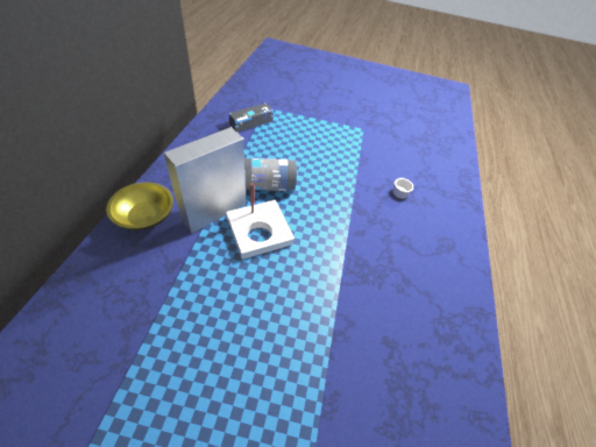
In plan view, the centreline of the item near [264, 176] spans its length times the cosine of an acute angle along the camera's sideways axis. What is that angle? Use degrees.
4
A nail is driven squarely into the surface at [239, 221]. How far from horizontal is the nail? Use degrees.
90
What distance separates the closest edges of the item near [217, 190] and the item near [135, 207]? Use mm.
12
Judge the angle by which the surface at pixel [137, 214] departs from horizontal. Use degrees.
0
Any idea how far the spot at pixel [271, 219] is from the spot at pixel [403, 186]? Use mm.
264
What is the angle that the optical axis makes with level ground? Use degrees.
51
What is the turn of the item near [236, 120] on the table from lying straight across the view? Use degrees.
35
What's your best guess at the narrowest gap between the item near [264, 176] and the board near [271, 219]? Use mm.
25
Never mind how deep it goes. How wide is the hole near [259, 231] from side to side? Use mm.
41
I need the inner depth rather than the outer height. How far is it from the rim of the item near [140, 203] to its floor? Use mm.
22
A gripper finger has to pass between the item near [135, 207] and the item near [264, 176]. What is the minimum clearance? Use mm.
81
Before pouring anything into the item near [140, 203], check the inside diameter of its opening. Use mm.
83
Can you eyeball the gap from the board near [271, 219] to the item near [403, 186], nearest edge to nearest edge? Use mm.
218
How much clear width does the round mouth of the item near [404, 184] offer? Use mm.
31
